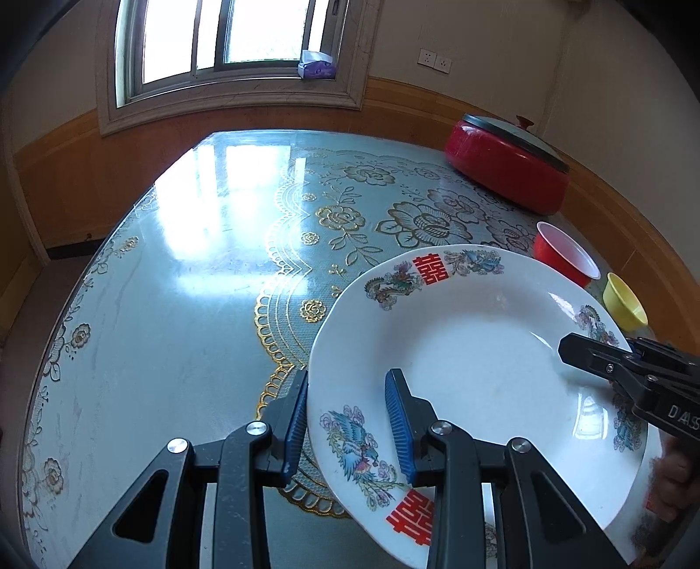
How far away from the viewer does the spot at (421,240) sit? Answer in mm. Just the number.
295
Could you tell me how far apart the spot at (240,324) and the spot at (315,291) really are? Answer in mm. Just the number.
66
Let me know the depth of the spot at (199,294). Answer in mm. Just the number.
196
the spot at (297,381) or the spot at (446,354) nearer to camera
spot at (297,381)
Give me the direct distance from the spot at (421,240) to the spot at (446,354). Answer in mm. Just the number.
186
